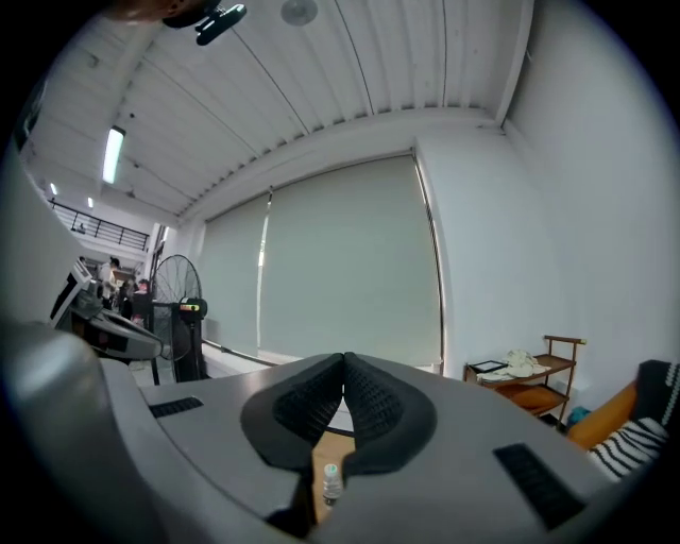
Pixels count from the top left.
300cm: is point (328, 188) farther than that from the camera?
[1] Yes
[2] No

[2]

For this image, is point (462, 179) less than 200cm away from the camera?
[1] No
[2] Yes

[2]

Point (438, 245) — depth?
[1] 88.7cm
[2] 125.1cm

[2]

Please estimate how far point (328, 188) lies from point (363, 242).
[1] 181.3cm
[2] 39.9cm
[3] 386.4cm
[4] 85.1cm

[4]

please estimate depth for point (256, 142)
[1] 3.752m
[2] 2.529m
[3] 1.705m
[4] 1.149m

[3]

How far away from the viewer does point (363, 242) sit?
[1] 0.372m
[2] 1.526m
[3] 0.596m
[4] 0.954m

[2]

